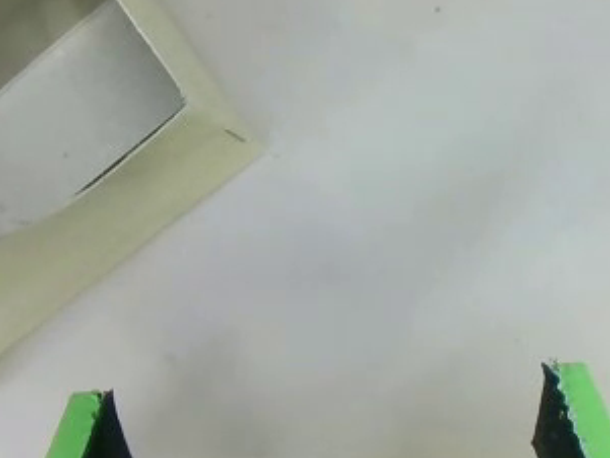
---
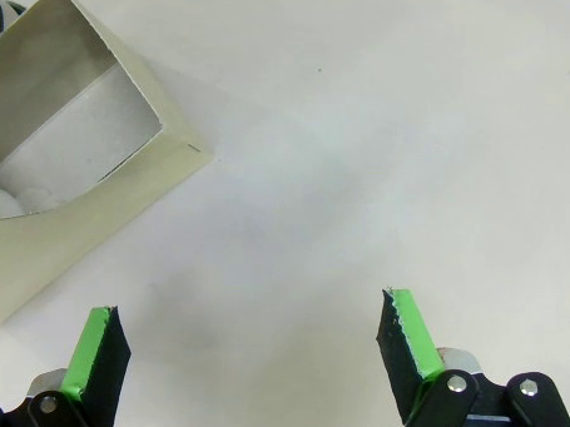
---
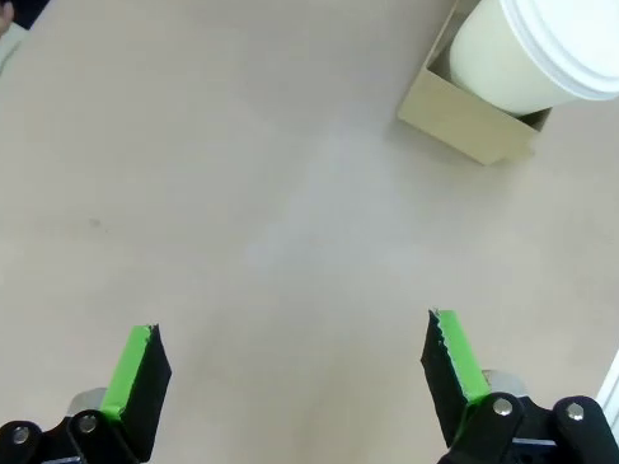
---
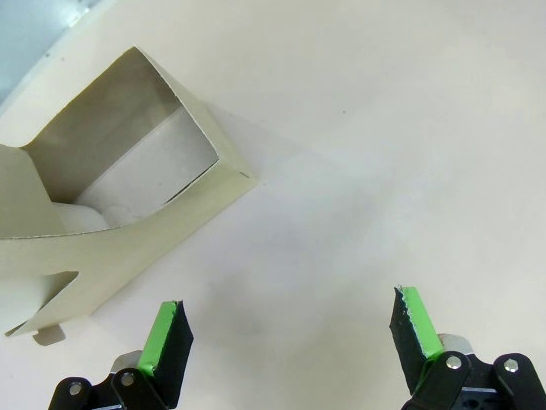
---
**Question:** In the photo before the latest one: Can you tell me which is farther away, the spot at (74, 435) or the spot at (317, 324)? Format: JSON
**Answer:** {"result": "spot at (317, 324)"}

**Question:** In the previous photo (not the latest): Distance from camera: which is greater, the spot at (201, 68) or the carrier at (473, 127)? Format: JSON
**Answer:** {"result": "spot at (201, 68)"}

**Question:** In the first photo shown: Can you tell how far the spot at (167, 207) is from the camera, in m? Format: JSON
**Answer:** {"result_m": 0.235}

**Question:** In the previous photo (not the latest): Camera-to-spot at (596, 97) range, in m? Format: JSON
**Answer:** {"result_m": 0.187}

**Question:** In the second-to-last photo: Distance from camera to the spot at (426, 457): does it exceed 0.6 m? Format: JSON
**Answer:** {"result": false}

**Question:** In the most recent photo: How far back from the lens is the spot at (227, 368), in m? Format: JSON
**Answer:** {"result_m": 0.240}

